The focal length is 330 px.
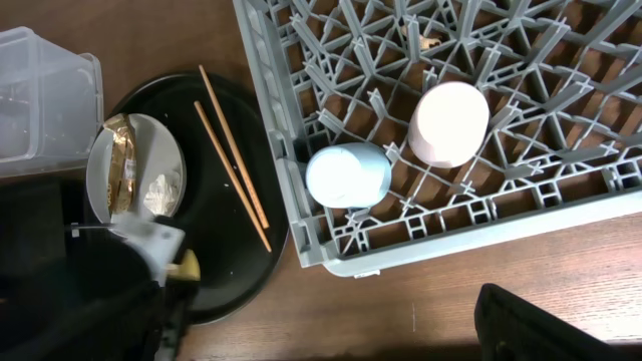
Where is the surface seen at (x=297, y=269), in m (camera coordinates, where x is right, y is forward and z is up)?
(-0.027, 0.424, -0.117)

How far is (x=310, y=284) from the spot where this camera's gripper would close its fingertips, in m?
0.338

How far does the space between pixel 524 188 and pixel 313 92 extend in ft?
0.860

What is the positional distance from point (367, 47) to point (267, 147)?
0.179 meters

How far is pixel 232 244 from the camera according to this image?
0.453m

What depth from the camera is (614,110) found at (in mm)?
323

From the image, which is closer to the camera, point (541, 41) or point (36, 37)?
point (541, 41)

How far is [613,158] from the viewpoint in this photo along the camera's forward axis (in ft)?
1.027

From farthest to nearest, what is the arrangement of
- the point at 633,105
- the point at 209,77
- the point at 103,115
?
the point at 103,115, the point at 209,77, the point at 633,105

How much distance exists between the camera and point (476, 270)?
0.359m

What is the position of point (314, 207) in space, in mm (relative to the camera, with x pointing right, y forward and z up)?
(-4, 370, -31)

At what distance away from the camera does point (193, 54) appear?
49.0 centimetres

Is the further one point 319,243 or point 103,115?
point 103,115

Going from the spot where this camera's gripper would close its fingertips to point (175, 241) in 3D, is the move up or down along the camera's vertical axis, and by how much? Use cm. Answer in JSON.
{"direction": "down", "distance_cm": 2.5}

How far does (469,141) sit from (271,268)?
0.280m

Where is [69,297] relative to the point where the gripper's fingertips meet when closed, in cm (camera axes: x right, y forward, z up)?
(-14.9, 9.9, -3.6)

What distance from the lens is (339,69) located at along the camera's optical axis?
396 mm

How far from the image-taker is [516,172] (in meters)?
0.331

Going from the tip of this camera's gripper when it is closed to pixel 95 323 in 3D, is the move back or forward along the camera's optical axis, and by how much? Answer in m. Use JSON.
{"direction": "back", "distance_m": 0.027}

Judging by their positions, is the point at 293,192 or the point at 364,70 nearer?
the point at 293,192

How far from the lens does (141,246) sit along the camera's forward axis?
0.998 feet

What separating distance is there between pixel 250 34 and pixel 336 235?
0.804ft

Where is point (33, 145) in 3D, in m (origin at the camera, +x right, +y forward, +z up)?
(-0.386, 0.438, 0.046)

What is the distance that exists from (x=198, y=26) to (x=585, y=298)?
596mm

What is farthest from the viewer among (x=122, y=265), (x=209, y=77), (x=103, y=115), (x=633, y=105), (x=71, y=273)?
(x=103, y=115)

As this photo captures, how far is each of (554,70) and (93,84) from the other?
2.144 ft

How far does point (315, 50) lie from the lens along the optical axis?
0.399 metres
